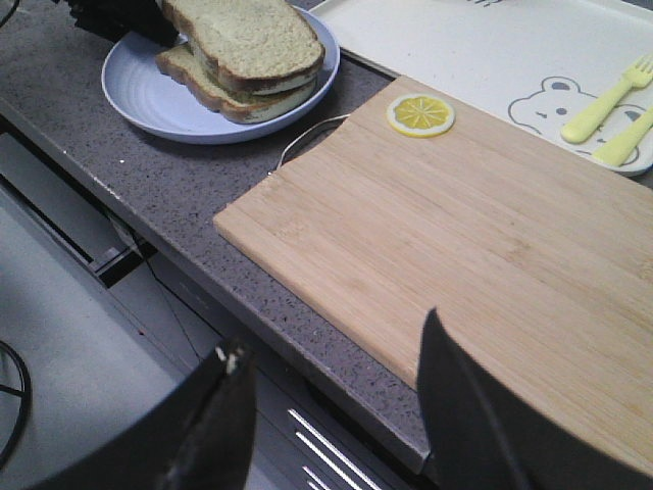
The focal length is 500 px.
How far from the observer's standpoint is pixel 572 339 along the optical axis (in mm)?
306

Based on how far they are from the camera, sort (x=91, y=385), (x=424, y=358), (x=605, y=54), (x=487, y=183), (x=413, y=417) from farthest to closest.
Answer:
(x=91, y=385) > (x=605, y=54) > (x=487, y=183) > (x=413, y=417) > (x=424, y=358)

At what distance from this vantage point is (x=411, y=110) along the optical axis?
442mm

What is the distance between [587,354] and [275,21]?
1.243 ft

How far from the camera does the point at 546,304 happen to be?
1.057ft

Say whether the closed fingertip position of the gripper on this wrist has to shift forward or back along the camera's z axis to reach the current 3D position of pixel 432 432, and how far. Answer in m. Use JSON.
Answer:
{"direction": "back", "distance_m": 0.021}

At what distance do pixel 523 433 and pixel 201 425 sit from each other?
0.156 ft

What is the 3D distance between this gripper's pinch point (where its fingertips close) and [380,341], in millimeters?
198

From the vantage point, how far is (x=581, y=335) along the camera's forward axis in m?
0.308

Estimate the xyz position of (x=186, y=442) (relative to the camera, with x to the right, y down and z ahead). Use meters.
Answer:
(-0.020, 0.030, 0.072)

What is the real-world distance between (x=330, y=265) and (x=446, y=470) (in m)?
0.259

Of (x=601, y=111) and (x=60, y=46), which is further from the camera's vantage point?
(x=60, y=46)

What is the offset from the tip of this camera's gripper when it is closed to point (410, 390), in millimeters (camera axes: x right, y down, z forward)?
(50, 64, 190)

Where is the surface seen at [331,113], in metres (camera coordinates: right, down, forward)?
(0.007, -0.112, 0.474)

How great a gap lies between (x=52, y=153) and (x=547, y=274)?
446 mm

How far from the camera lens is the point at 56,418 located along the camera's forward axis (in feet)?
3.748

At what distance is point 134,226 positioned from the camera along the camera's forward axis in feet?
1.409

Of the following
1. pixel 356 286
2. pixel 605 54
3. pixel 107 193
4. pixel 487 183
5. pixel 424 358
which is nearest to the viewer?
pixel 424 358

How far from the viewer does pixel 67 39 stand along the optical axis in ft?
1.860

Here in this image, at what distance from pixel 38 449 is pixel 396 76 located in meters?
1.112

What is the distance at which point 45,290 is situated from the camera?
1356 mm

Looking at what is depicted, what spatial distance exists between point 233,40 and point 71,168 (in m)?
0.190

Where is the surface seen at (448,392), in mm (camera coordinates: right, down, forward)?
(21, 27, 87)

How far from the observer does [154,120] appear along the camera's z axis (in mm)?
468

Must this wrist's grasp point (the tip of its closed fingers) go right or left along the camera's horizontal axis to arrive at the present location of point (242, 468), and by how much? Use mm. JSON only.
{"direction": "left", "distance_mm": 18}

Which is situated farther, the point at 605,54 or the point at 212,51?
the point at 605,54
